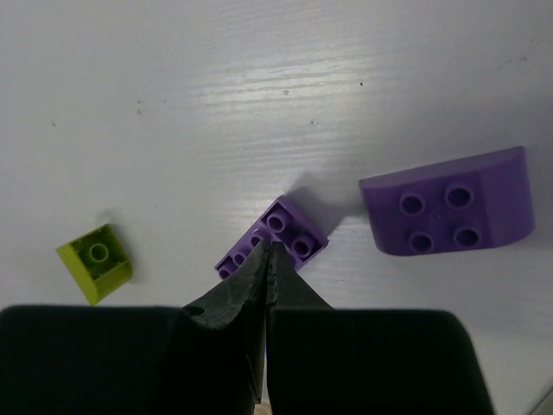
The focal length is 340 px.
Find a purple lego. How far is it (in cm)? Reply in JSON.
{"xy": [471, 202], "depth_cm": 11.7}
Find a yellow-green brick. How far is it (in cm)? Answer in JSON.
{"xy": [97, 261], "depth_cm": 23.1}
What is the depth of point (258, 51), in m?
0.149
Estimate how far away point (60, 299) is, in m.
0.318
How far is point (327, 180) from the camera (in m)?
0.159
